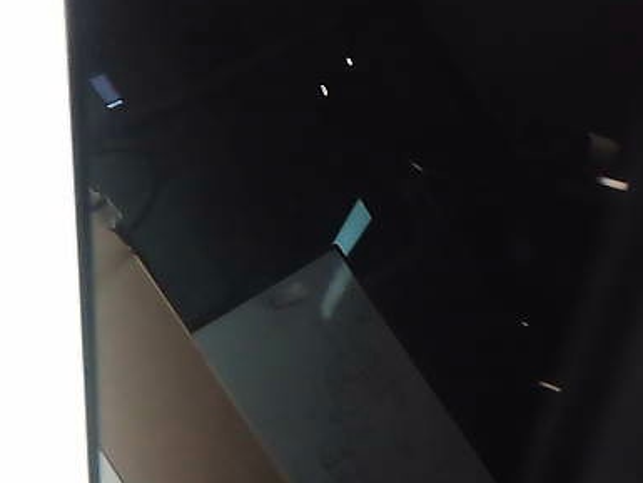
**Point (29,445) closer than 7 inches to the lens?**
nope

**How much distance separates the camera from point (32,91)? Round it. Tell me briefly.**
11 inches or so.

**If I'm looking through this camera, how far away is point (19,478)? Round it. Tell me briefly.**
It's roughly 9 inches from the lens.

